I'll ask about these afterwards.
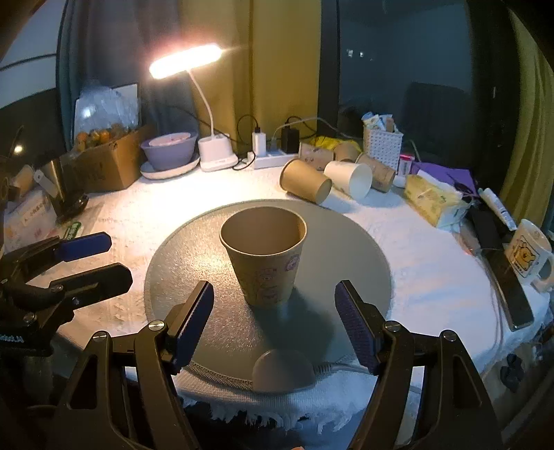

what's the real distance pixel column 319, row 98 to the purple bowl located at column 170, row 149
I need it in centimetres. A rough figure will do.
It's about 43 centimetres.
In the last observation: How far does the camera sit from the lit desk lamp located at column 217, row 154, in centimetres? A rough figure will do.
Roughly 54 centimetres.
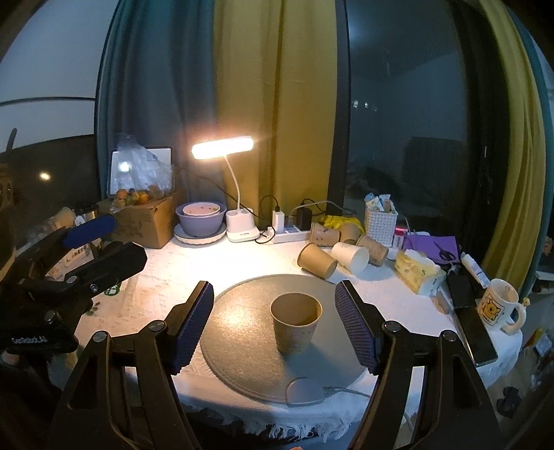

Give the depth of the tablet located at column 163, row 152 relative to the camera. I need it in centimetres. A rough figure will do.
Approximately 64 centimetres.
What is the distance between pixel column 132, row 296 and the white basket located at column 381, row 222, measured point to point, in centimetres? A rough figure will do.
Best guess: 70 centimetres.
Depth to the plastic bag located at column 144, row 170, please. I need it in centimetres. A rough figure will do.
57 centimetres from the camera.
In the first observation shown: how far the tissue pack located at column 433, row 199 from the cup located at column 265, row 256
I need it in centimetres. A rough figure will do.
Looks like 34 centimetres.
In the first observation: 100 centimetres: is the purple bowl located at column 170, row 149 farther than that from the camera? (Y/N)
N
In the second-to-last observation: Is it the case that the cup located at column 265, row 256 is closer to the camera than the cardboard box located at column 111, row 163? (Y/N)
Y
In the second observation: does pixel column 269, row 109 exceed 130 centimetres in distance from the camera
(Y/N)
N
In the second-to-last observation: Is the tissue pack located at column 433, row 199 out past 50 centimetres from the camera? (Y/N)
N
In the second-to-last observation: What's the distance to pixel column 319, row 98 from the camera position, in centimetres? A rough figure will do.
Close to 53 centimetres.
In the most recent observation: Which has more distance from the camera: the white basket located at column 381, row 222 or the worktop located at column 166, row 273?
Farther: the white basket
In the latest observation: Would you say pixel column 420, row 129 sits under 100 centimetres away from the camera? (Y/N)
Y
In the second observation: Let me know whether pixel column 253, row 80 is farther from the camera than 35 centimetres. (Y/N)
Y
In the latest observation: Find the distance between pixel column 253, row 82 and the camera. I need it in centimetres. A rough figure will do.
Roughly 51 centimetres.
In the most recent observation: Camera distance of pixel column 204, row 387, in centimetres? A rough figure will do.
22 centimetres or so.
